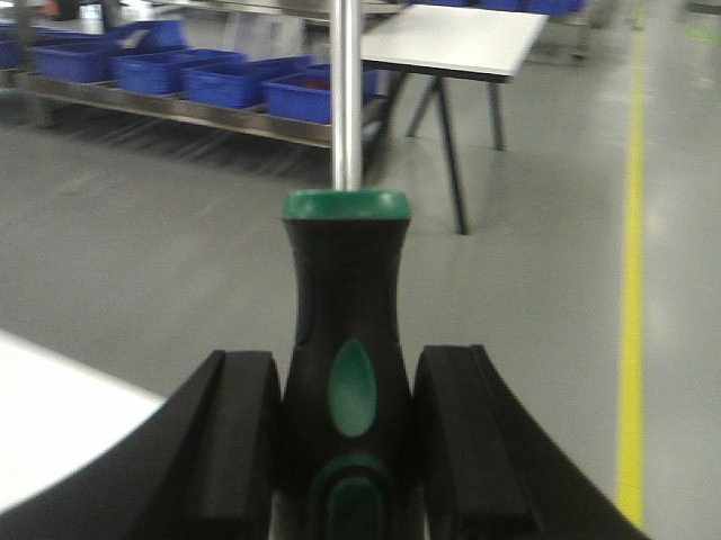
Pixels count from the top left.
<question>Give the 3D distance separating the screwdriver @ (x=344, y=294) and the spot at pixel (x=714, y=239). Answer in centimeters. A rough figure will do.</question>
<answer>276 cm</answer>
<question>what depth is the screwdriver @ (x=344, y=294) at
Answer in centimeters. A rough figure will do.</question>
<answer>10 cm</answer>
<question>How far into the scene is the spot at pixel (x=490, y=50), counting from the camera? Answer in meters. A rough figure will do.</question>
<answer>2.19 m</answer>
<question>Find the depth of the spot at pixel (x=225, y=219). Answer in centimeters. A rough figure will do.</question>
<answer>244 cm</answer>
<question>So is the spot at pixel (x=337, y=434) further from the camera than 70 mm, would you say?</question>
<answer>yes</answer>
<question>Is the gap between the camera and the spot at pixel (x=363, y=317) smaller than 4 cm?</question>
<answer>no</answer>
